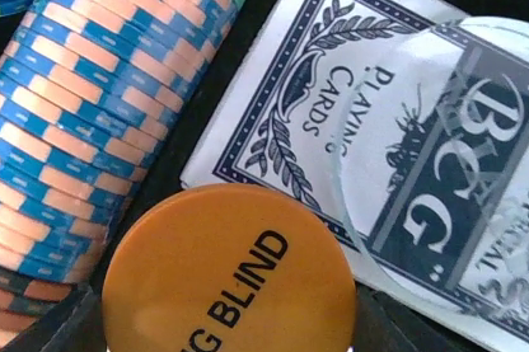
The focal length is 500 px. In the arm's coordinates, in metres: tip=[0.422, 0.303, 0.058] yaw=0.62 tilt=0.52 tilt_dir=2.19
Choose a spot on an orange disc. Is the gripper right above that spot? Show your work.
Orange disc: at (228, 305)
Spot straight below the gripper: (228, 321)
Offset right in the image: about 0.001 m
Offset up in the image: about 0.004 m
Image right, in the arm's axes = (cos(yaw), sin(yaw)) = (cos(0.62), sin(0.62)) = (0.814, 0.581)
Image up, in the arm's axes = (-sin(yaw), cos(yaw)) = (-0.581, 0.814)
Move = offset right * image right + offset up * image up = 0.001 * (0.814, 0.581) + 0.004 * (-0.581, 0.814) = (-0.002, 0.004) m
Target = tip + move = (0.422, 0.303) + (-0.002, 0.004) = (0.420, 0.307) m
Length of the move = sqrt((-0.002)^2 + 0.004^2) = 0.004 m
Lined up (within 0.02 m)? 0.004 < 0.02, so yes
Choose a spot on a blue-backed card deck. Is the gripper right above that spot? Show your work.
Blue-backed card deck: at (324, 78)
Spot straight below the gripper: (228, 321)
Offset right in the image: about 0.021 m
Offset up in the image: about 0.050 m
Image right, in the arm's axes = (cos(yaw), sin(yaw)) = (cos(0.62), sin(0.62)) = (0.814, 0.581)
Image up, in the arm's axes = (-sin(yaw), cos(yaw)) = (-0.581, 0.814)
Move = offset right * image right + offset up * image up = 0.021 * (0.814, 0.581) + 0.050 * (-0.581, 0.814) = (-0.012, 0.053) m
Target = tip + move = (0.422, 0.303) + (-0.012, 0.053) = (0.410, 0.356) m
Length of the move = sqrt((-0.012)^2 + 0.053^2) = 0.054 m
Lined up (within 0.02 m)? 0.054 >= 0.02, so no
